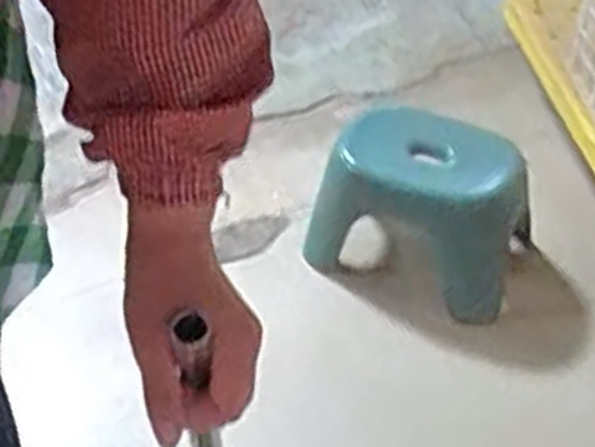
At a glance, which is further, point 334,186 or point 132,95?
point 334,186

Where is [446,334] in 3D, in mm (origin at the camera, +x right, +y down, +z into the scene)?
(218, 163, 1456)

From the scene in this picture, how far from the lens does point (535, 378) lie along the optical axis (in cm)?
140.6

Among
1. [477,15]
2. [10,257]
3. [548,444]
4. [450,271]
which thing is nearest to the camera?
[10,257]

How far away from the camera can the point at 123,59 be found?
0.498m

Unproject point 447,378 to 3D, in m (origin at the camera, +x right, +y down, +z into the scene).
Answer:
(0.212, 0.218, 1.404)

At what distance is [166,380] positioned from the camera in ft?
1.815

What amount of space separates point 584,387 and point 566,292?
0.166 metres

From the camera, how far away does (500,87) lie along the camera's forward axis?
2037mm

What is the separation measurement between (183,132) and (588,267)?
1394 millimetres

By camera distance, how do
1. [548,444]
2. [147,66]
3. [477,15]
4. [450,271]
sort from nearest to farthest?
[147,66] → [548,444] → [450,271] → [477,15]

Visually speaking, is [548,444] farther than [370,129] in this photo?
No

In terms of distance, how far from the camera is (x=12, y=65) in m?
0.584

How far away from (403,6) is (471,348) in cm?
95.9

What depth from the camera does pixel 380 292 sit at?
151.6 cm

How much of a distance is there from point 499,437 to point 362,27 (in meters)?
1.022

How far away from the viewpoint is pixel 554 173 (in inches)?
75.35

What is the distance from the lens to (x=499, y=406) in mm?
1369

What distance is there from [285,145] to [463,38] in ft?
2.067

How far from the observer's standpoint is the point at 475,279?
149.6 centimetres

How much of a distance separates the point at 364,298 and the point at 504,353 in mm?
227

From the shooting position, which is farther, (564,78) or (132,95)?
(564,78)

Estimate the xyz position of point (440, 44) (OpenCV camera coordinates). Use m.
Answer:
(0.297, -0.372, 2.038)
